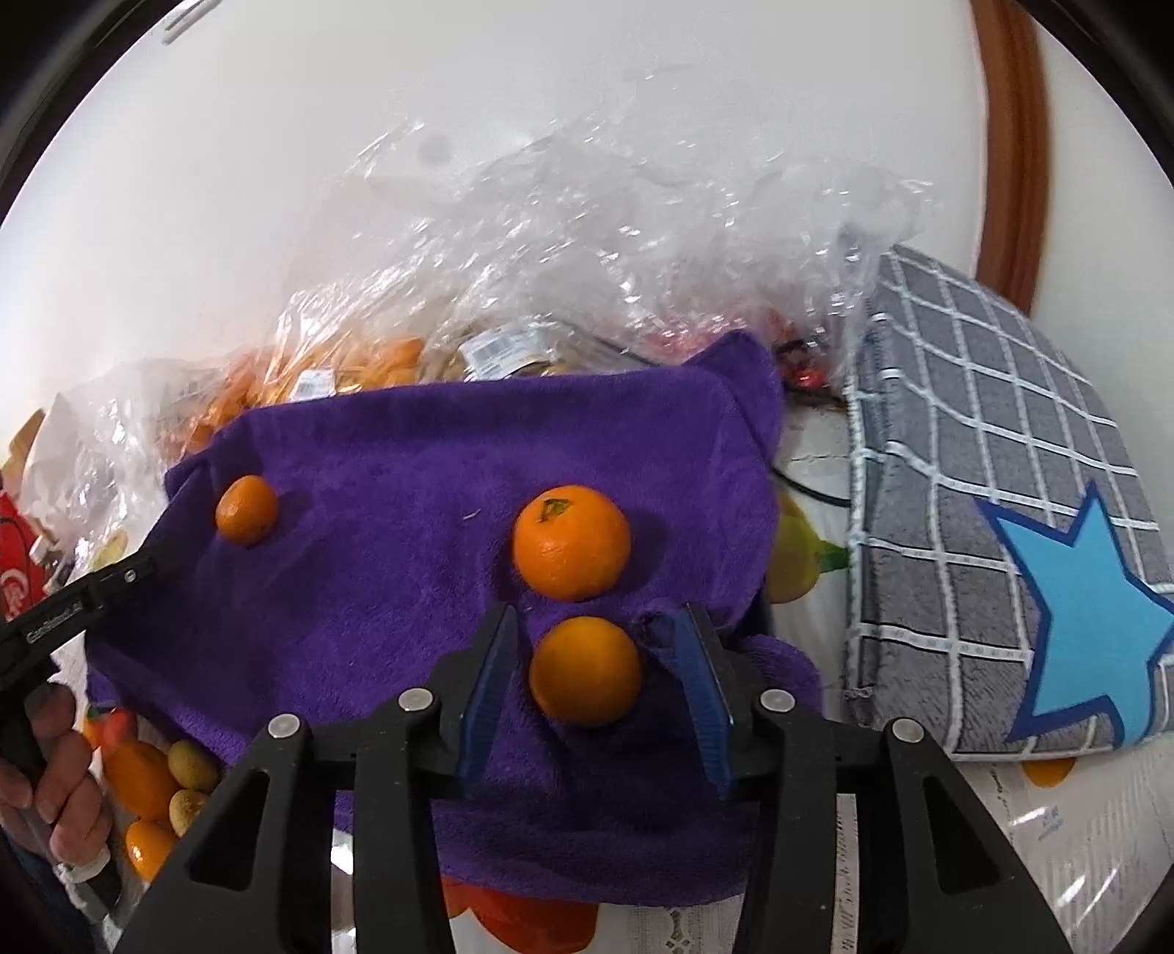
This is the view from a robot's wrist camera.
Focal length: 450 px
**Question:** After a quarter turn to the right, which edge would the purple towel at 405,488 be closer to, the top or bottom?
**Answer:** Top

**Question:** Once the photo is flipped top to bottom, which side of the frame holds the purple towel at 405,488, right or left?
**Answer:** Left

